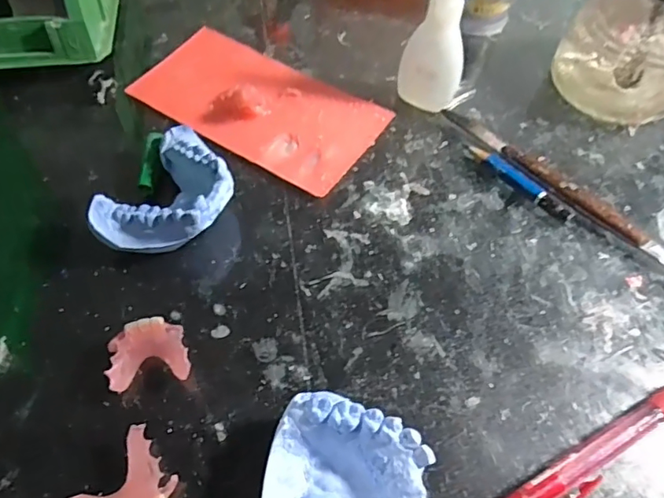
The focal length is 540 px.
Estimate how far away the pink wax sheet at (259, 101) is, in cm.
31.8
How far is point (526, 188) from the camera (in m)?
0.281
